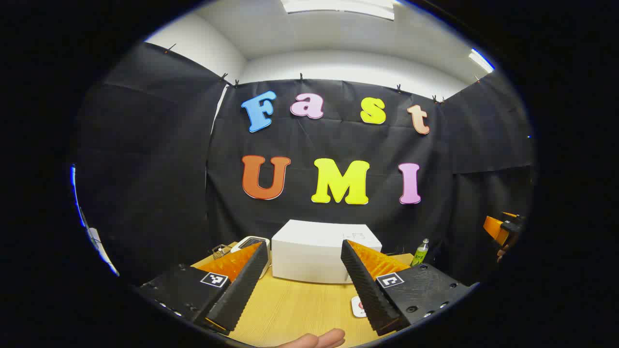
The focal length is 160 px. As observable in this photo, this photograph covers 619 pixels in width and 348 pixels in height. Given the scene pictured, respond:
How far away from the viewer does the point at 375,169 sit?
90.2 centimetres

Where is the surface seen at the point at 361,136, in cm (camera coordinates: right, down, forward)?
(34.7, -29.6, 93.2)

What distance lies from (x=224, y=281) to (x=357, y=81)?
136.7 centimetres

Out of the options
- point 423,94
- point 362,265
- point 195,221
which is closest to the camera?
point 362,265

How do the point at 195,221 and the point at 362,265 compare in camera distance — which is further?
the point at 195,221

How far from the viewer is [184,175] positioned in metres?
0.760

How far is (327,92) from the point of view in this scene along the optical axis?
965 millimetres

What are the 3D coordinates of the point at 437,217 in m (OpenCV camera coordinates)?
(0.952, 0.343, 0.803)

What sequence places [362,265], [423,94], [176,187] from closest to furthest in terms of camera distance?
[362,265] → [176,187] → [423,94]

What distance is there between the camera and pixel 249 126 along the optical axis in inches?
38.01

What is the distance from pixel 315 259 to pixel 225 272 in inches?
19.09

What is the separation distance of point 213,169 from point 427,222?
61.34 inches

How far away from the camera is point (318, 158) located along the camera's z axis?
938mm

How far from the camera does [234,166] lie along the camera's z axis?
93.6 cm

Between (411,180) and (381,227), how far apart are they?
1.298 feet

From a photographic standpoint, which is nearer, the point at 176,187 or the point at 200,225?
the point at 176,187

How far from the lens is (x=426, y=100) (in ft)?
2.943

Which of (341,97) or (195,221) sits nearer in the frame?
(195,221)

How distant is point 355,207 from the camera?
0.882 metres

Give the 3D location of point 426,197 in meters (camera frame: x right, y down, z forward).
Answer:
(0.819, 0.167, 0.830)

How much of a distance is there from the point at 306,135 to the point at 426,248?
1.005 metres

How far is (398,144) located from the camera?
0.896 m

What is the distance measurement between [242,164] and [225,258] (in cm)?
93.4
